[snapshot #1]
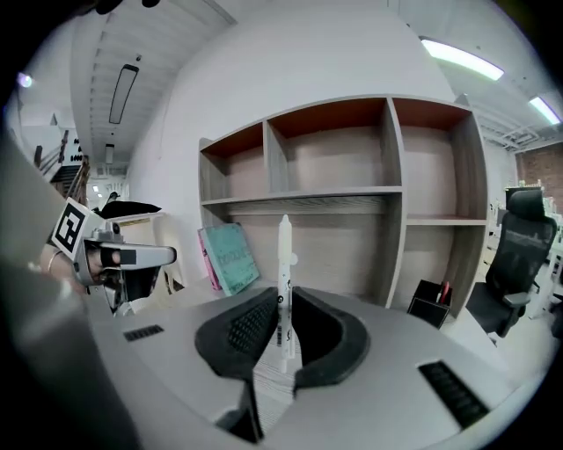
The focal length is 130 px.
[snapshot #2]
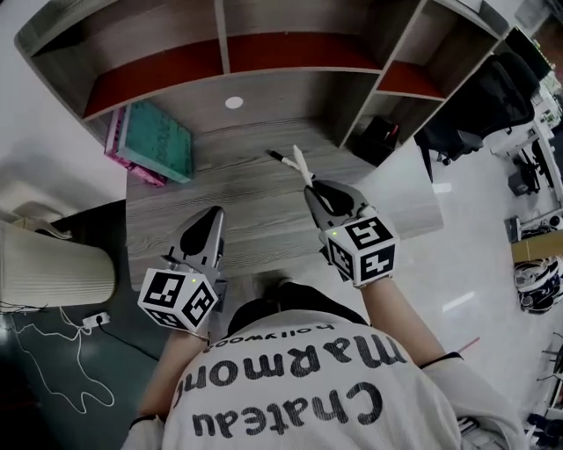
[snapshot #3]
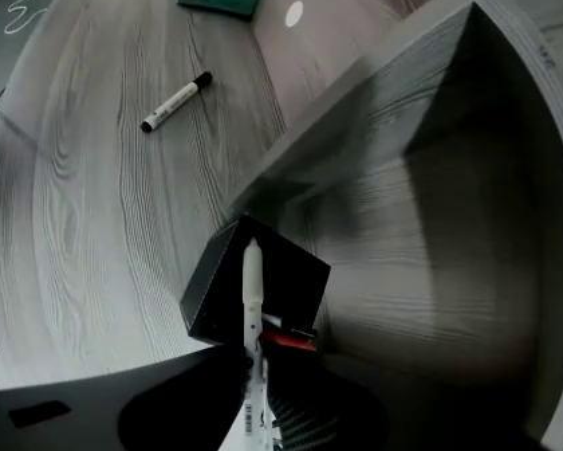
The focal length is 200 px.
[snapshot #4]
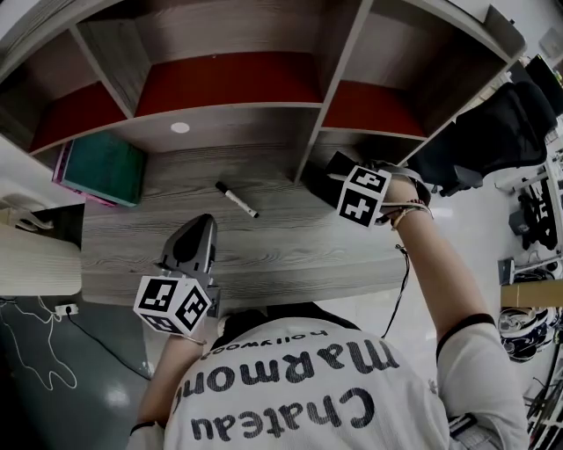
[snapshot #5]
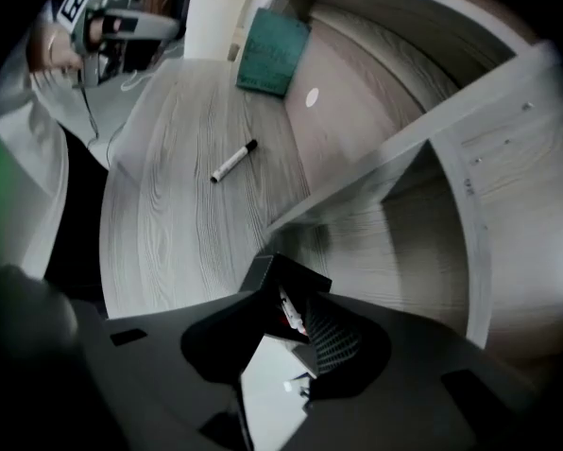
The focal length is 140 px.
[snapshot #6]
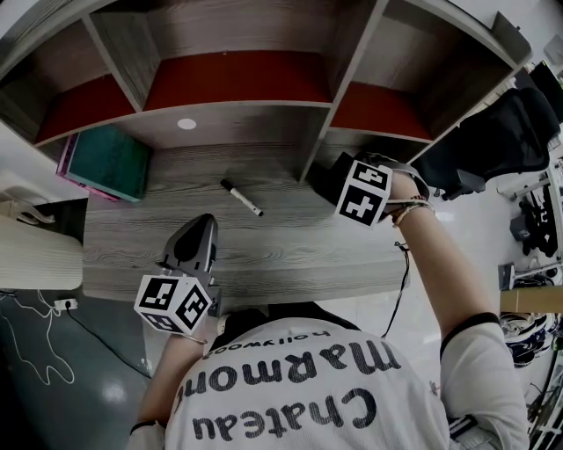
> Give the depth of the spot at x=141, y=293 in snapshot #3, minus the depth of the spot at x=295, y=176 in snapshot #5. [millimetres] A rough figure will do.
-159 millimetres.
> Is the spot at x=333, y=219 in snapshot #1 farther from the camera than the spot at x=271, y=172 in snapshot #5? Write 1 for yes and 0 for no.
1
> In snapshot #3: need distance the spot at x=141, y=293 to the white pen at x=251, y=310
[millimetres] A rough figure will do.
Approx. 159 millimetres.
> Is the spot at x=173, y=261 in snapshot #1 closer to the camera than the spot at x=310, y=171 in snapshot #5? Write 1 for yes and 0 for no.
1
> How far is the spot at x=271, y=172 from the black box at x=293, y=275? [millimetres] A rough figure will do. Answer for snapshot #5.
Approx. 245 millimetres.
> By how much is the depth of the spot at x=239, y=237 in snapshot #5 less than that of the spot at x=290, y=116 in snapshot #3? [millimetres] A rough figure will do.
66 millimetres.
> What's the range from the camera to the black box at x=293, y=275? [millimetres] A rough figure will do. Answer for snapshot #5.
Approx. 155 millimetres.
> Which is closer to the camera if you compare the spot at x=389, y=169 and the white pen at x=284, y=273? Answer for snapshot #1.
The white pen at x=284, y=273.
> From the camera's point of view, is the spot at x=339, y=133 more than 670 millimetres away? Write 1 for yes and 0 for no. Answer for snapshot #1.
0
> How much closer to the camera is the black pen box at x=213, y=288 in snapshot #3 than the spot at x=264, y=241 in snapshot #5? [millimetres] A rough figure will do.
158 millimetres.
